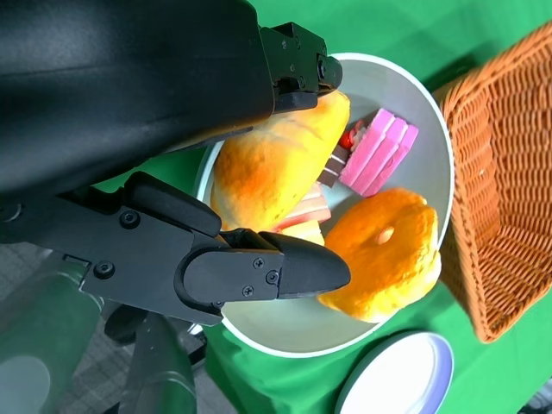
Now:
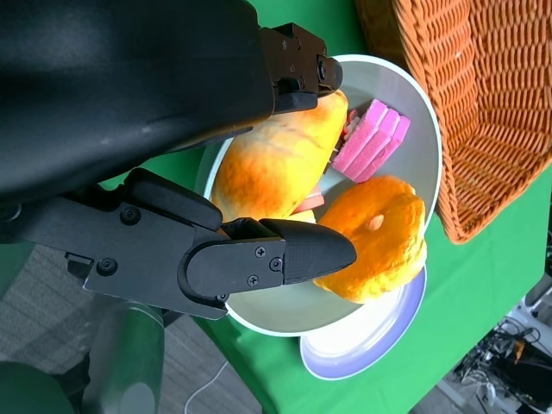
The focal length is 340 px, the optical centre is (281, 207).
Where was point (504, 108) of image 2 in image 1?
[524, 214]
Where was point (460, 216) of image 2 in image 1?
[487, 314]
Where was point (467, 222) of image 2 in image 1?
[494, 322]
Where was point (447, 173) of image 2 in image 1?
[477, 285]
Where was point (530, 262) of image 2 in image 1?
out of view
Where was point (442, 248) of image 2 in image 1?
[467, 335]
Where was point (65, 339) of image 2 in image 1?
[80, 394]
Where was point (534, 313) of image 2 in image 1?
out of view
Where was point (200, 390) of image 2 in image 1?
out of view
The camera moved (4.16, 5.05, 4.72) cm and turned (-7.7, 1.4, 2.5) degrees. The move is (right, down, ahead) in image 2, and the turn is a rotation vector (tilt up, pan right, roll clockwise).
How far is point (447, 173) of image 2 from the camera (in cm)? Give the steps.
In image 1: (477, 285)
Lens distortion: small
Corrected for the turn = (477, 285) rotated by (7.7, -1.4, -2.5) degrees = (465, 229)
Disparity in y = 229 - 173 = 56 px
Pixels from centre = 229 - 207 = 22 px
Depth = (focal length · move down - pixels from centre · move ahead) / disparity = (340 · 5.05 - 22 · 4.72) / 56 = (1717 - 103.84) / 56 = 1613.16 / 56 = 28.8 cm
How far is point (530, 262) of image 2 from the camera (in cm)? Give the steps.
In image 1: out of view, so can't triangulate
Depth by eye ≈ 63.6 cm
